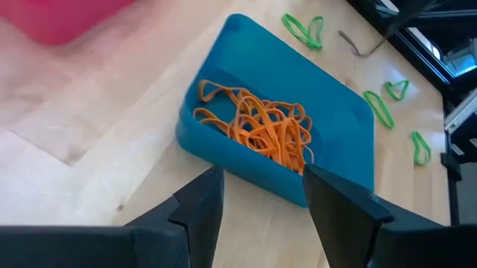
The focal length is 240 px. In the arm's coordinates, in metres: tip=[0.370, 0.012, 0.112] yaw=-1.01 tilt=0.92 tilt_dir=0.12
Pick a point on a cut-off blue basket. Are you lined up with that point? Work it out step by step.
Cut-off blue basket: at (252, 62)
Spot straight below the gripper: (185, 213)
Offset right in the picture ≈ 0.046 m
Offset up in the picture ≈ 0.154 m
Picture right, in the arm's axes = (cos(yaw), sin(yaw)) = (cos(-1.01), sin(-1.01)) = (0.532, -0.847)
Picture up, in the arm's axes = (-sin(yaw), cos(yaw)) = (0.847, 0.532)
Move = offset right * picture right + offset up * picture up = 0.046 * (0.532, -0.847) + 0.154 * (0.847, 0.532) = (0.155, 0.043) m
Target = tip + move = (0.370, 0.012) + (0.155, 0.043) = (0.525, 0.055) m
Length of the move = sqrt(0.155^2 + 0.043^2) = 0.161 m
Lined up (within 0.02 m)? 0.161 >= 0.02, so no
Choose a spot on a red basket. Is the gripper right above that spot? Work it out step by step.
Red basket: at (54, 21)
Spot straight below the gripper: (185, 213)
Offset right in the picture ≈ -0.122 m
Offset up in the picture ≈ 0.122 m
Picture right, in the arm's axes = (cos(yaw), sin(yaw)) = (cos(-1.01), sin(-1.01)) = (0.532, -0.847)
Picture up, in the arm's axes = (-sin(yaw), cos(yaw)) = (0.847, 0.532)
Move = offset right * picture right + offset up * picture up = -0.122 * (0.532, -0.847) + 0.122 * (0.847, 0.532) = (0.038, 0.168) m
Target = tip + move = (0.370, 0.012) + (0.038, 0.168) = (0.408, 0.180) m
Length of the move = sqrt(0.038^2 + 0.168^2) = 0.172 m
Lined up (within 0.02 m)? 0.172 >= 0.02, so no
